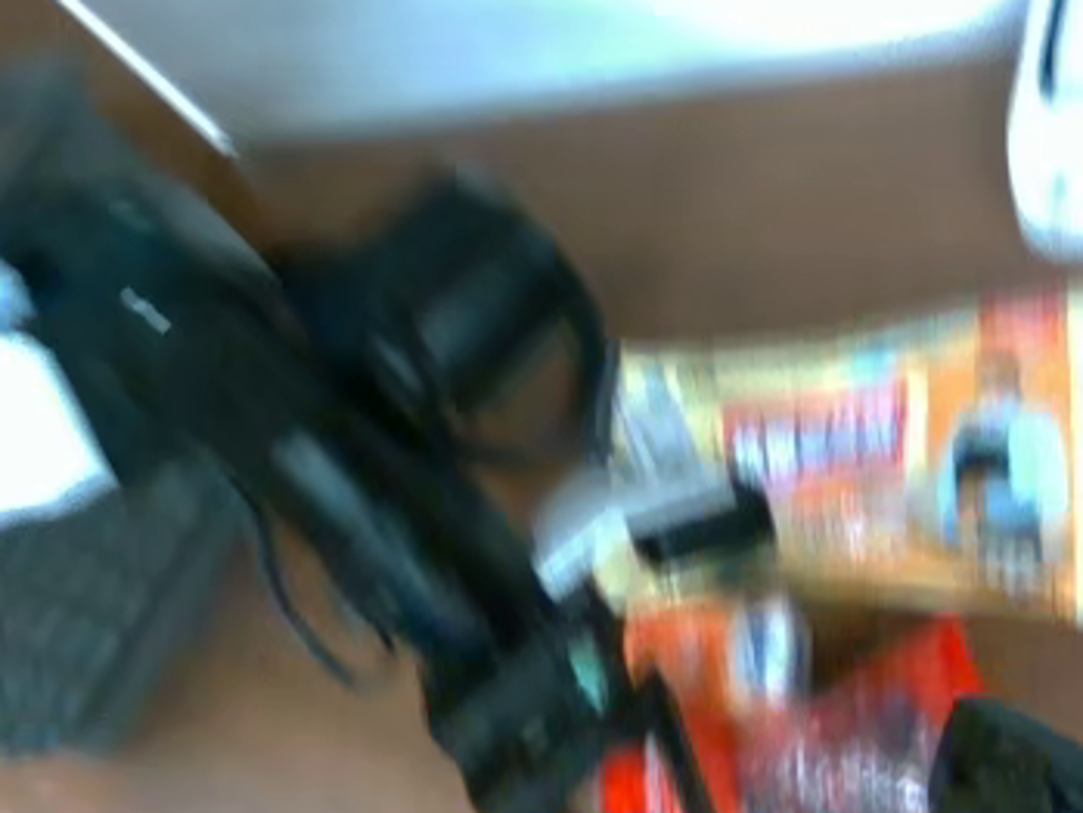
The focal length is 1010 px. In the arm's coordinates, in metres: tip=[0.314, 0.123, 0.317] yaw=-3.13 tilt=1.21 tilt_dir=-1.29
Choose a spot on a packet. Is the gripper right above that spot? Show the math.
Packet: pixel (913, 432)
Going straight down, the gripper lands: below the picture
Error right in the picture ~ 0.015 m
Error up in the picture ~ 0.210 m
Picture right, in the arm's axes = (cos(yaw), sin(yaw)) = (cos(-3.13), sin(-3.13)) = (-1.000, -0.012)
Picture up, in the arm's axes = (-sin(yaw), cos(yaw)) = (0.012, -1.000)
Move = error right * picture right + error up * picture up = 0.015 * (-1.000, -0.012) + 0.210 * (0.012, -1.000) = (-0.012, -0.210) m
Goal = tip + move = (0.314, 0.123) + (-0.012, -0.210) = (0.302, -0.087) m
Distance to move = sqrt((-0.012)**2 + (-0.210)**2) = 0.210 m
Lined up (within 0.02 m)? 0.210 >= 0.02, so no
